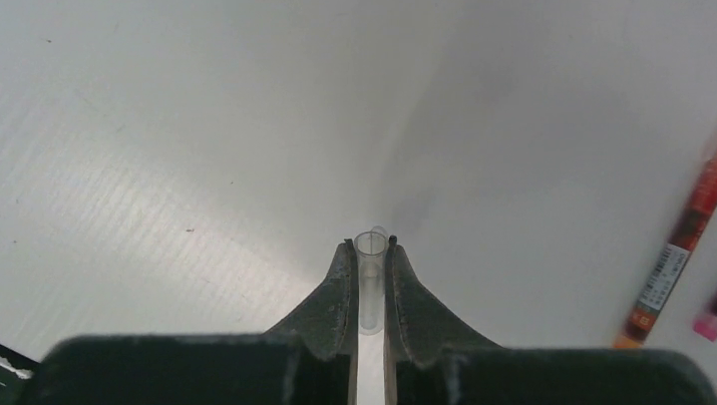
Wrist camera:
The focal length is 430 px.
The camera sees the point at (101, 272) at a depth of 18.0 cm.
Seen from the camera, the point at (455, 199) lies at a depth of 18.3 cm.
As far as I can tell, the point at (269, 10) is 16.6 cm from the camera.
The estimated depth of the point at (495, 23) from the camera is 17.2 cm.
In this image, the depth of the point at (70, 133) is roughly 17.0 cm.
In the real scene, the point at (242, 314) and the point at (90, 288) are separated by 6.2 cm, point to point.
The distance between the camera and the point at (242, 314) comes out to 18.7 cm.
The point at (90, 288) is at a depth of 18.1 cm.
